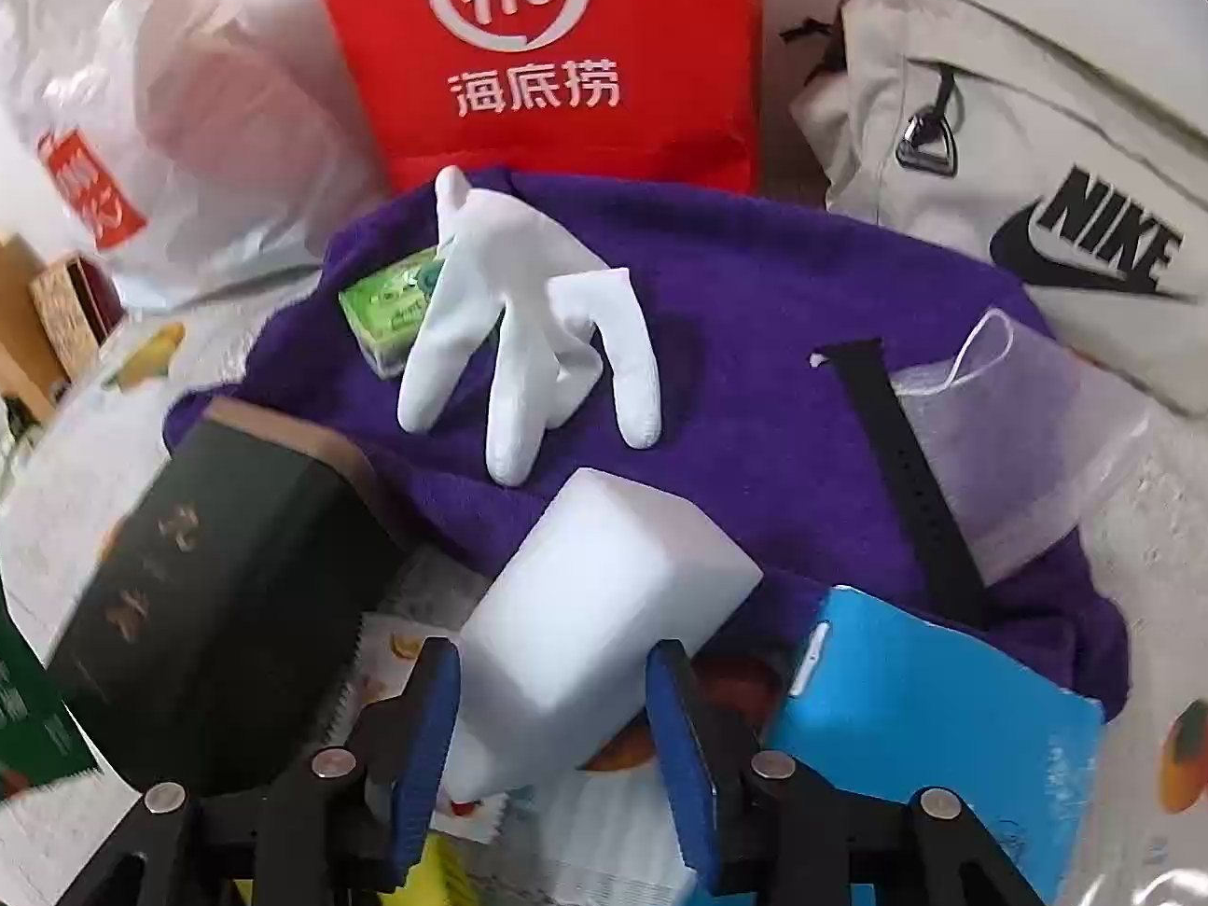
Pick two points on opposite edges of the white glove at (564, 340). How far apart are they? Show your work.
True span ≈ 8.5 cm
Edges: (425, 317), (653, 355)
Span in the image = √((653 − 425)² + (355 − 317)²) = 231 px
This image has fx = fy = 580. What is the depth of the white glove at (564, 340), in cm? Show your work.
Distance from the camera = focal length × true span ÷ span in the image = 580 × 8.5 ÷ 231 = 21.3 cm
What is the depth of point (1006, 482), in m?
0.16
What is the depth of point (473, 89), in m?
0.25
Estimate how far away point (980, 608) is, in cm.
14.7
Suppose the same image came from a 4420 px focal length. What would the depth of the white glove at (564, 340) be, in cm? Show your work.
Distance from the camera = focal length × true span ÷ span in the image = 4420 × 8.5 ÷ 231 = 162.6 cm
